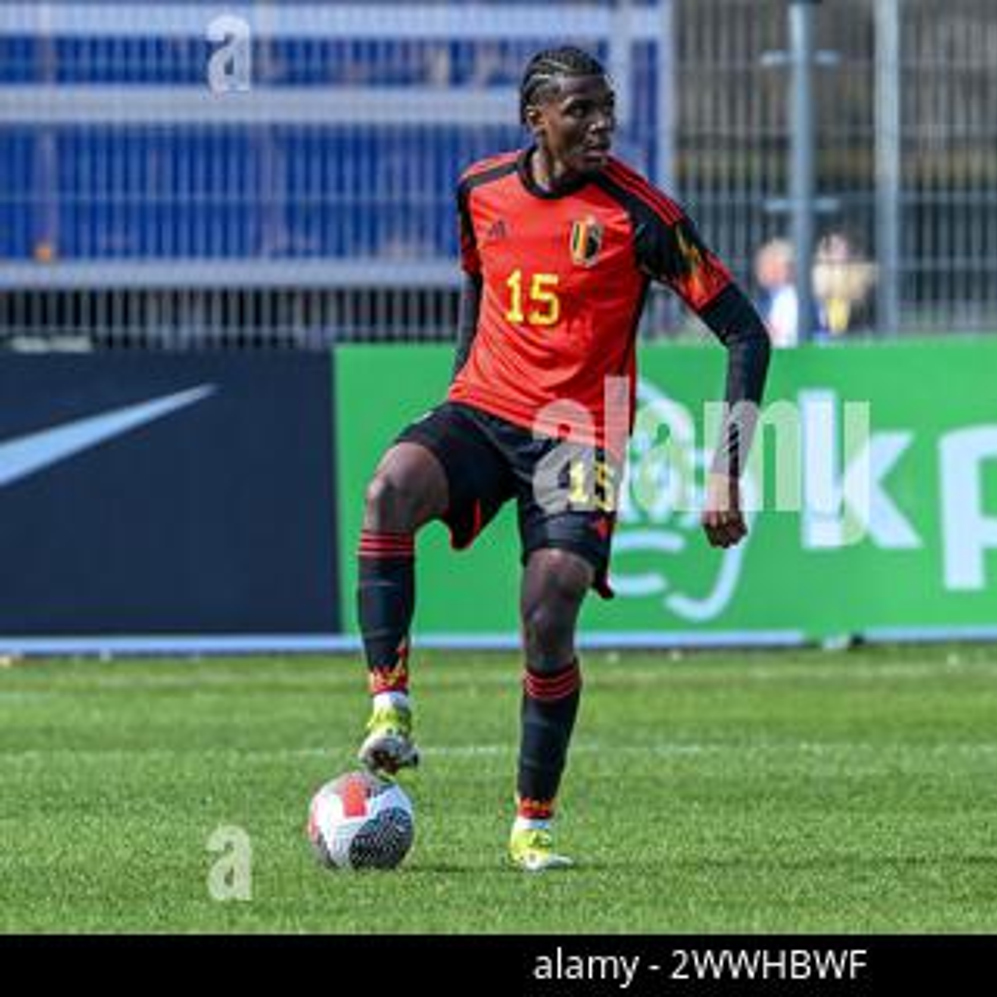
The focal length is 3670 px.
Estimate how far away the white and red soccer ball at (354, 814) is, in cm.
968.0
